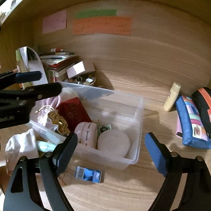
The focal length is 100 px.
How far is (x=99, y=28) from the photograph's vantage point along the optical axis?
0.255 metres

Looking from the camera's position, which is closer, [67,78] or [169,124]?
[169,124]

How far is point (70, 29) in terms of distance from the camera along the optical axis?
27.8 cm

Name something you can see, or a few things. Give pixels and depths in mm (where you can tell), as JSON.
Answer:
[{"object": "bottle", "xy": [172, 96], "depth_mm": 260}, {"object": "round lid", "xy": [114, 142], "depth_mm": 180}, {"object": "bin", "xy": [138, 113]}, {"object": "pouch", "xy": [75, 112], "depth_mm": 219}, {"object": "small box", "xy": [88, 174], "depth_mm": 155}]

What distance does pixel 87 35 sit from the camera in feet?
0.922

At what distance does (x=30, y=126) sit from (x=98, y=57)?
0.302m

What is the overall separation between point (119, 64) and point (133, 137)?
238mm

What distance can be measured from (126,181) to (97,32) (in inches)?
16.24

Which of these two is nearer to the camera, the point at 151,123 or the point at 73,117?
the point at 73,117

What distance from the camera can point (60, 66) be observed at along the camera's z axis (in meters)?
0.282

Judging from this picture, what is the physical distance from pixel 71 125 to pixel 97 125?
66 mm

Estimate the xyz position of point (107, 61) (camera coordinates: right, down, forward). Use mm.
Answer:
(6, -153, 323)

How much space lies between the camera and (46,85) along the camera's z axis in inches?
4.06

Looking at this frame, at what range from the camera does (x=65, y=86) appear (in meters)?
0.281

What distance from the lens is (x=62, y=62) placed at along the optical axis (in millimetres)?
281

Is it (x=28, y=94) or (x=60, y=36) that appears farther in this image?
(x=60, y=36)

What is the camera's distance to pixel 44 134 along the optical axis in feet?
0.611

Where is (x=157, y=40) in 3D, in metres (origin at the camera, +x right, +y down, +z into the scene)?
(0.152, -0.196, 0.223)
